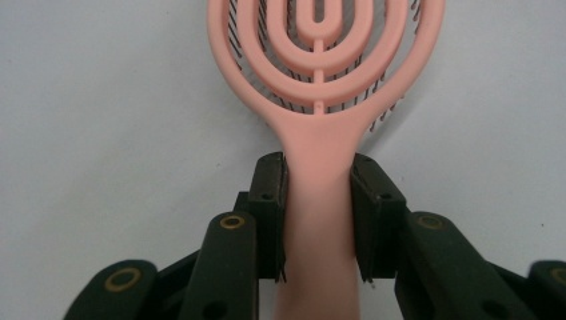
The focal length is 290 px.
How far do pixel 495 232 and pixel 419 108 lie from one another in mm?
54

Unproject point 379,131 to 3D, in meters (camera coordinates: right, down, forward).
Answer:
(0.038, -0.012, 0.116)

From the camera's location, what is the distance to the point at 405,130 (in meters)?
0.115

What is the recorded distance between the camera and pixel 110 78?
0.125m

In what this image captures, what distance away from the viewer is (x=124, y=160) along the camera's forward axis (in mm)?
116

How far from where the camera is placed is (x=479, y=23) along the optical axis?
0.410ft

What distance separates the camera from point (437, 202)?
0.109 meters

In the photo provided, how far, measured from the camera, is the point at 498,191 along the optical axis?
0.357 feet

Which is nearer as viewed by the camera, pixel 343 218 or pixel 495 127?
pixel 343 218

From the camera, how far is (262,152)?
0.379ft

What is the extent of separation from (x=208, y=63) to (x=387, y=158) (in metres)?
0.084

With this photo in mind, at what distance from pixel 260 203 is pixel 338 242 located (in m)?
0.025

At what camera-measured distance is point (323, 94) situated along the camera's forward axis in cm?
7.7

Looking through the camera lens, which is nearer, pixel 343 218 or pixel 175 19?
pixel 343 218

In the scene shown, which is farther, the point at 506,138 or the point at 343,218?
the point at 506,138

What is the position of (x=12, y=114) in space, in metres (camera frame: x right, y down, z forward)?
(-0.115, -0.020, 0.122)

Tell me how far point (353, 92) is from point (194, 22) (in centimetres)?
9.0
